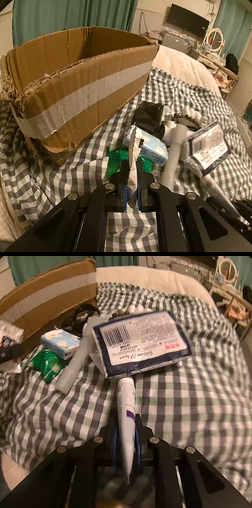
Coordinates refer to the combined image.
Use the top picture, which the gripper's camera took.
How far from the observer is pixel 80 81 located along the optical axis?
0.311ft

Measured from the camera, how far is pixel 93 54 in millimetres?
316

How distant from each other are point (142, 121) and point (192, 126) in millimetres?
127

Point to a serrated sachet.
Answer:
(132, 153)

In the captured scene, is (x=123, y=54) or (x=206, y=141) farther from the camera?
(x=206, y=141)

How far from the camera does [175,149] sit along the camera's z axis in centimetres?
18.4

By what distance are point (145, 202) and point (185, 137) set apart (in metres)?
0.16

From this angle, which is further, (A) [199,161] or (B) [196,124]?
(B) [196,124]

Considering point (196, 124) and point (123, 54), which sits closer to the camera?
point (123, 54)

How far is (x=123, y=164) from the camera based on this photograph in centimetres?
10.3

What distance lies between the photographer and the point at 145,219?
124 millimetres

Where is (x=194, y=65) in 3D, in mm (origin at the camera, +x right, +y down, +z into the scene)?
(306, -280, 430)

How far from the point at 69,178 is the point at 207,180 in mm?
225

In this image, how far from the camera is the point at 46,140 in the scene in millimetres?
96

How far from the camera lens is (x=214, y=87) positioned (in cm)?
38.7

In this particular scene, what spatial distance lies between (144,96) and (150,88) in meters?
0.04

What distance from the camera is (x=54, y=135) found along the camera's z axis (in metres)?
0.10

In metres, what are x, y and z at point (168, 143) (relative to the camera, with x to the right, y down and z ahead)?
(0.078, 0.032, 0.207)
